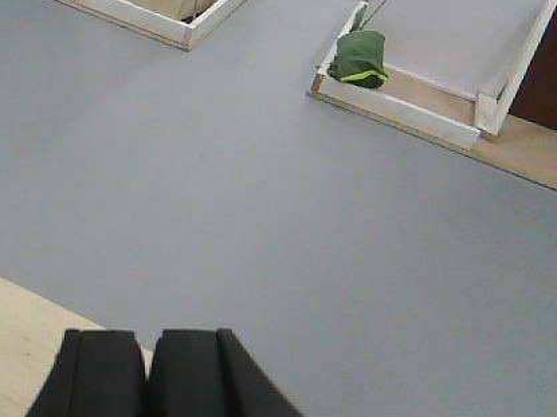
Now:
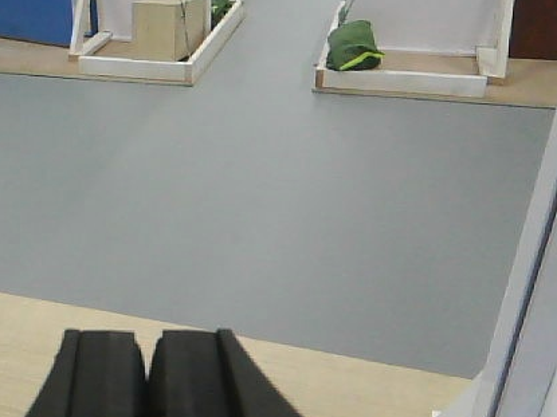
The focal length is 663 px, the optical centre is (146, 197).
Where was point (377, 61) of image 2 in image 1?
[380, 82]
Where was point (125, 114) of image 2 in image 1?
[110, 64]
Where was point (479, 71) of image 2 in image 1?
[474, 120]
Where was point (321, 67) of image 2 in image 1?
[322, 72]
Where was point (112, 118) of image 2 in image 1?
[95, 65]
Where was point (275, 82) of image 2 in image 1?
[273, 72]
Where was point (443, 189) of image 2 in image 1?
[405, 243]
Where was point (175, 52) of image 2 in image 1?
[180, 10]
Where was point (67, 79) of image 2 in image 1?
[61, 5]
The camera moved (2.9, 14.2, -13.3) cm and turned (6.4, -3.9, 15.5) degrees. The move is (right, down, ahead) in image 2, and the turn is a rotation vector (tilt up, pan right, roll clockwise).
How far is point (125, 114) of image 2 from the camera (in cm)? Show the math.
Match in image 1: (110, 64)
Lens distortion: small
Without the rotation = (110, 64) rotated by (-6.4, 3.9, -15.5) degrees = (131, 147)
Shift in y = 147 - 114 = 33 px
Pixels from centre = 147 - 197 = -50 px
Depth = (focal length * move down - pixels from centre * move ahead) / shift = (663 * 14.2 - (-50) * (-13.3)) / 33 = (9414.6 - 665) / 33 = 8749.6 / 33 = 265.1 cm
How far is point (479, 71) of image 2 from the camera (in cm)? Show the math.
Match in image 1: (474, 120)
Lens distortion: small
Without the rotation = (474, 120) rotated by (-6.4, 3.9, -15.5) degrees = (503, 100)
Shift in y = 100 - 71 = 29 px
Pixels from centre = 100 - 197 = -97 px
Depth = (focal length * move down - pixels from centre * move ahead) / shift = (663 * 14.2 - (-97) * (-13.3)) / 29 = (9414.6 - 1290.1) / 29 = 8124.5 / 29 = 280.2 cm
